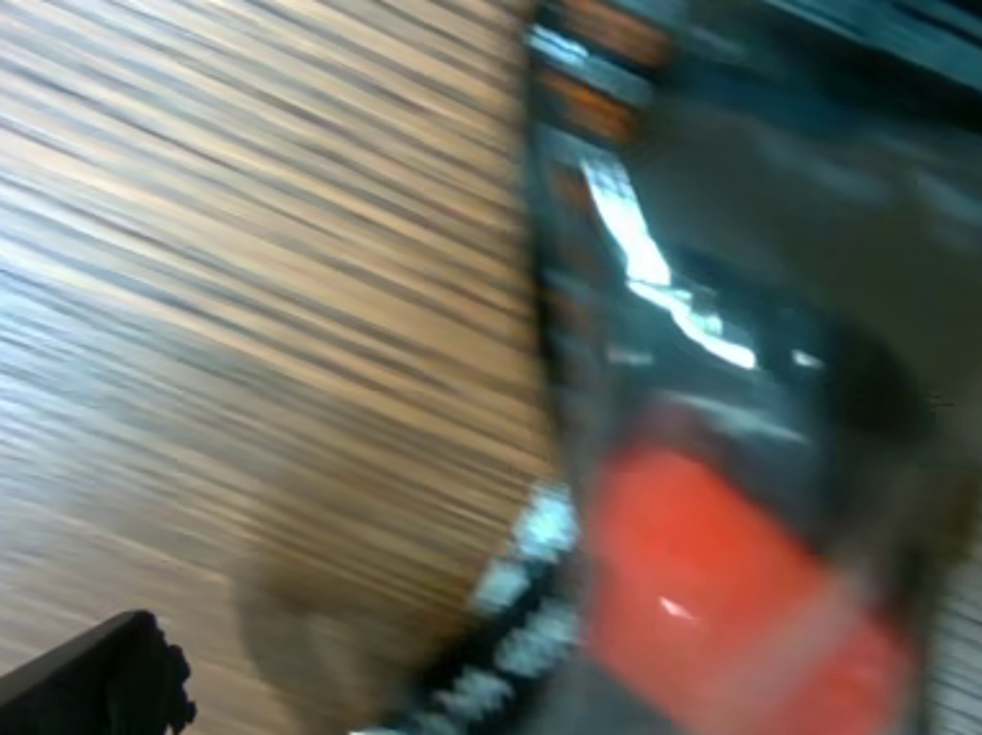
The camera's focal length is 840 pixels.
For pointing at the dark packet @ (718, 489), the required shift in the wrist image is up.
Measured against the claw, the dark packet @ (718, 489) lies right.
